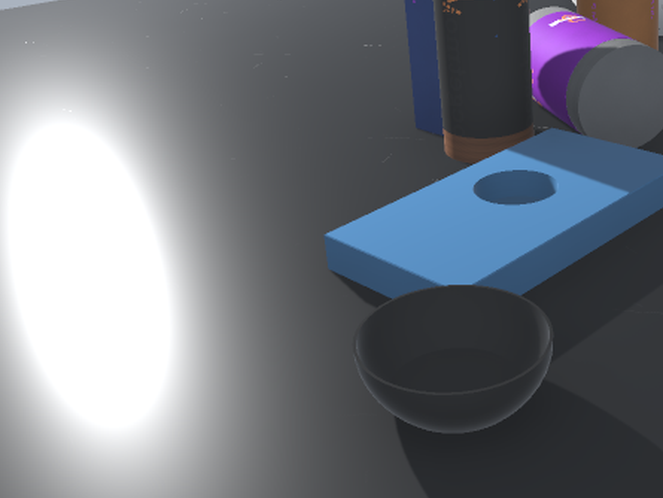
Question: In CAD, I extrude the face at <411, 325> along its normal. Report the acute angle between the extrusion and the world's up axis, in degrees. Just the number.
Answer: 65

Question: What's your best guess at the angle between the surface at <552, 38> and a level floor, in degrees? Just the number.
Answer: 37

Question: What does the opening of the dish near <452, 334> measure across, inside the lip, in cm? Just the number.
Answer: 6.6

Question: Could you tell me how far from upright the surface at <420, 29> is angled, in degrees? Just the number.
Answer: 0

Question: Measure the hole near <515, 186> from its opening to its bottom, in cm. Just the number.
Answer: 1.4

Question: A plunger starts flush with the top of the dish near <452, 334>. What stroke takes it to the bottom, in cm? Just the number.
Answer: 2.1

